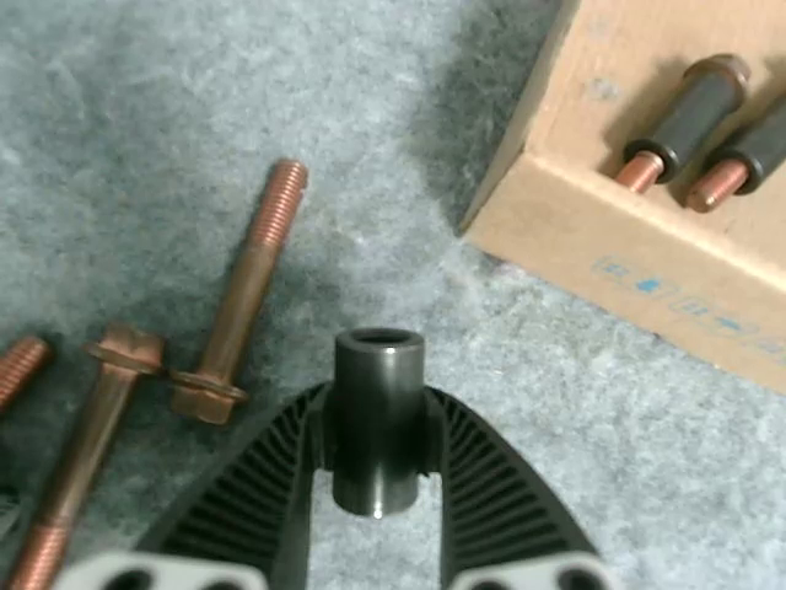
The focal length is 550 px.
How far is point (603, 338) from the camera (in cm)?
16.1
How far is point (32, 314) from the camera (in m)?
0.14
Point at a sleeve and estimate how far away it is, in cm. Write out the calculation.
Position in the image: (378, 370)
Edge pixels: (380, 328), (380, 516)
Size in the image = 516 − 328 = 188 px
Physical size ≈ 3.9 cm
Depth = focal length × physical size ÷ size in the image = 550 × 3.9 ÷ 188 = 11.4 cm
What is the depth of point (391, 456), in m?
0.11
